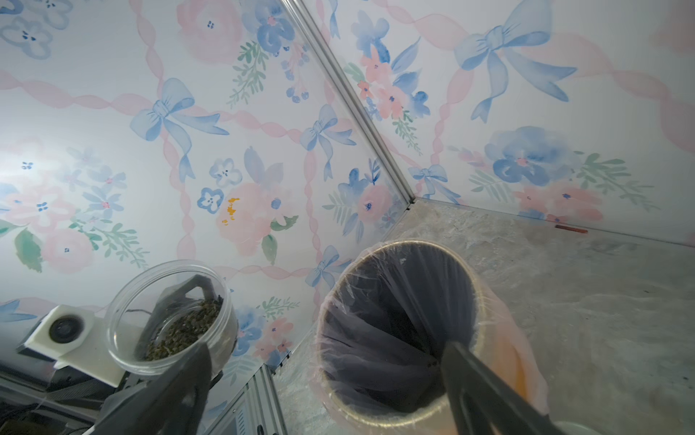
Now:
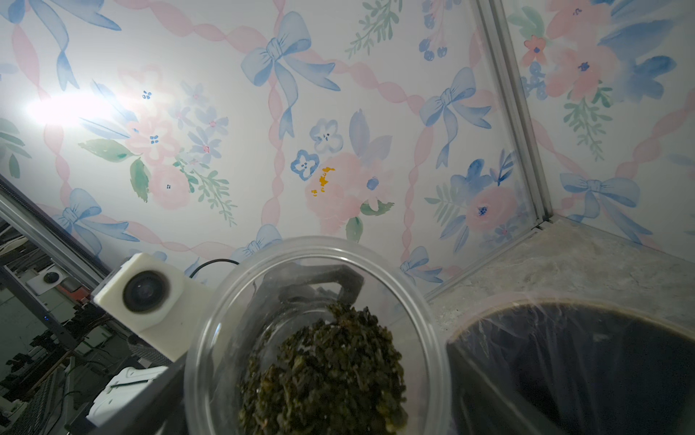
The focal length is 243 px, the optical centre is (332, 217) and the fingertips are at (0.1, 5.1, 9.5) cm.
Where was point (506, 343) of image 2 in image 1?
[364, 285]
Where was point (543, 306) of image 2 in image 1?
[376, 253]
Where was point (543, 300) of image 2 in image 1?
[375, 250]
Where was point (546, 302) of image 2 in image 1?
[376, 250]
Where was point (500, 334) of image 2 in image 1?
[358, 280]
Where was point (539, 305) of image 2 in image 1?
[374, 254]
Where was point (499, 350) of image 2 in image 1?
[361, 291]
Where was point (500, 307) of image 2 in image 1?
[356, 263]
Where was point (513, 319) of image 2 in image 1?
[364, 268]
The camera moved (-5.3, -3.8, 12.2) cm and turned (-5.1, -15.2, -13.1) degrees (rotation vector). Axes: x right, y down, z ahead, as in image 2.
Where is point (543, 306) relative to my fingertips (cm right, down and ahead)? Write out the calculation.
In image 1: (376, 253)
Lens distortion: small
With the camera's turn undone = (376, 253) rotated by (5.1, 15.2, 13.1) degrees = (438, 251)
Shift in x = 438 - 543 = -105 px
Pixels from centre = 438 - 332 = 106 px
Depth = (focal length * move right - pixels from centre * move ahead) / shift = (243 * (-5.3) - 106 * 12.2) / (-105) = (-1287.9 - 1293.2) / (-105) = -2581.1 / (-105) = 24.6 cm
Right of the camera: about 21.4 cm
Down from the camera: about 8.3 cm
From the fingertips = (right, down, depth) - fingertips = (21.4, 8.3, 24.6) - (0.1, 5.1, 9.5) = (21.3, 3.2, 15.1) cm
Is that point where the fingertips would close? no
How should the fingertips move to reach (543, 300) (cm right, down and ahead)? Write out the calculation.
In image 1: (375, 250)
Lens distortion: small
With the camera's turn undone = (375, 250) rotated by (5.1, 15.2, 13.1) degrees = (438, 247)
Shift in x = 438 - 543 = -105 px
Pixels from centre = 438 - 332 = 106 px
Depth = (focal length * move right - pixels from centre * move ahead) / shift = (243 * (-5.3) - 106 * 12.2) / (-105) = (-1287.9 - 1293.2) / (-105) = -2581.1 / (-105) = 24.6 cm
Right of the camera: about 21.4 cm
Down from the camera: about 7.8 cm
From the fingertips = (right, down, depth) - fingertips = (21.4, 7.8, 24.6) - (0.1, 5.1, 9.5) = (21.3, 2.7, 15.1) cm
Is that point where the fingertips would close? no
